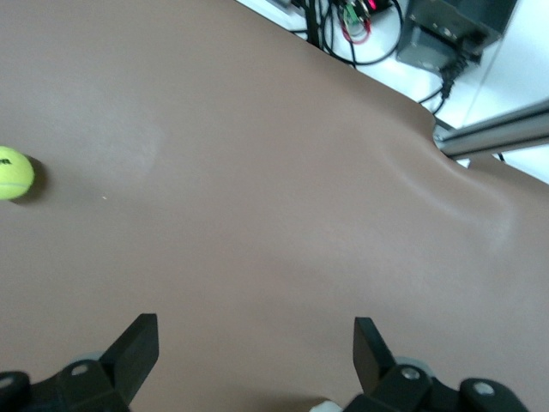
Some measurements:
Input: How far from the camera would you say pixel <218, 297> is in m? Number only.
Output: 0.507
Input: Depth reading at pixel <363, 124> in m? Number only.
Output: 0.535
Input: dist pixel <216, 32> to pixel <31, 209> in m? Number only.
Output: 0.373
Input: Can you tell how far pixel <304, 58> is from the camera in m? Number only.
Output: 0.521
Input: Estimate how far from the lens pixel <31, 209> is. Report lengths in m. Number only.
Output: 0.468
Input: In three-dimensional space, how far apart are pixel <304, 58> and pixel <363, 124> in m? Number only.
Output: 0.140
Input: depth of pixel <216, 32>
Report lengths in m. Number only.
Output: 0.502
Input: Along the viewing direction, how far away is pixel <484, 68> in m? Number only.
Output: 0.569
